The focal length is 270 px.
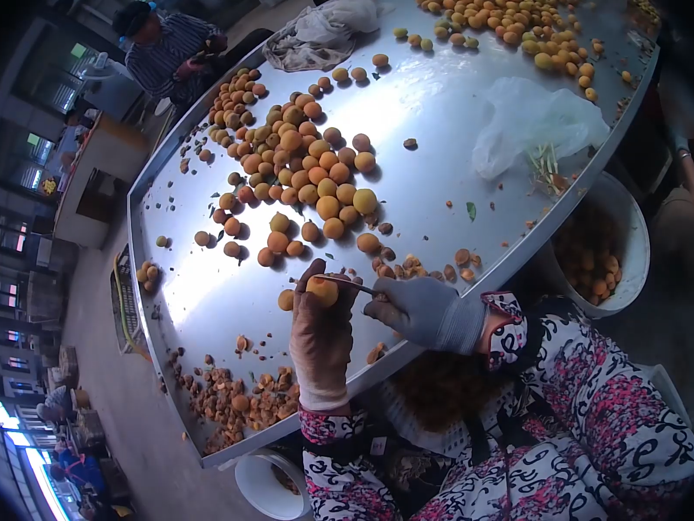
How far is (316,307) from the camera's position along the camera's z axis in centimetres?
28.0

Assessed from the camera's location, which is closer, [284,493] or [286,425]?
[286,425]

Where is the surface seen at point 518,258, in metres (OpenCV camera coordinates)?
(0.239, -0.004, 0.315)

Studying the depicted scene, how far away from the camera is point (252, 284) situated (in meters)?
0.53

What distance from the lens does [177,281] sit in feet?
2.05

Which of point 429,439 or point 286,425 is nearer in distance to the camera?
point 286,425

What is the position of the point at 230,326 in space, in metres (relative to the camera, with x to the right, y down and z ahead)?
(-0.252, 0.140, 0.523)

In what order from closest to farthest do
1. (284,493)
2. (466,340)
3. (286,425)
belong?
(466,340)
(286,425)
(284,493)

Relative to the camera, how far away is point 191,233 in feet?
2.09

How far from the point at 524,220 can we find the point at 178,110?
1.32 metres

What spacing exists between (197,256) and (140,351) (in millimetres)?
829

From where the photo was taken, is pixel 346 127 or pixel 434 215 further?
pixel 346 127

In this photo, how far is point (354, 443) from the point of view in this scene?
0.28m

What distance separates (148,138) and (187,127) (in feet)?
7.00

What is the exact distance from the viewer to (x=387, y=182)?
1.544 ft

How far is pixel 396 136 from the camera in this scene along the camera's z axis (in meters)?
0.48

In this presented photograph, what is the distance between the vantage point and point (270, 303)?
0.50m

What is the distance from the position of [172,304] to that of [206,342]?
7.33 inches

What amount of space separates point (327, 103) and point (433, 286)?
0.53 m

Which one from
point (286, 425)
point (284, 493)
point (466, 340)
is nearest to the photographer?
point (466, 340)

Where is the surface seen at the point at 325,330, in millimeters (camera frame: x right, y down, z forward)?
(-24, 77, 285)

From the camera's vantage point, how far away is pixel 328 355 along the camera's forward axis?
0.29m

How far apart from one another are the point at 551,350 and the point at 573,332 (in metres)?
0.04
